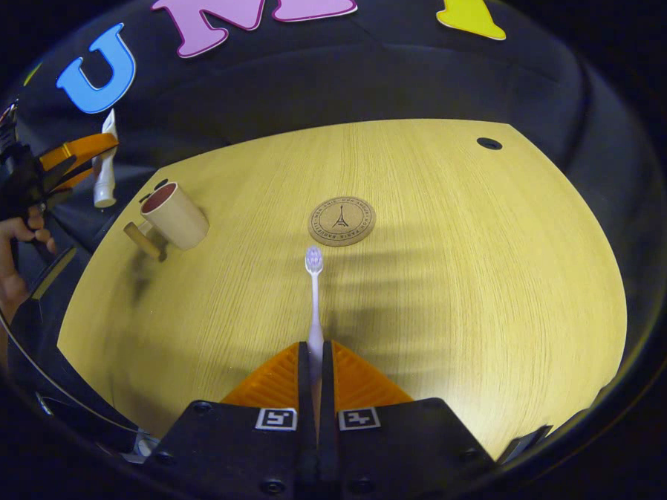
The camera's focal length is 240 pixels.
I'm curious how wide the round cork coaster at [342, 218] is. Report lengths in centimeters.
9.1
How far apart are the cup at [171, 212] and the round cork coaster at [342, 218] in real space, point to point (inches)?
10.0
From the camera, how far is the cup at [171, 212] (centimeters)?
31.8
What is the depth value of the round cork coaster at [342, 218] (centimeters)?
32.4
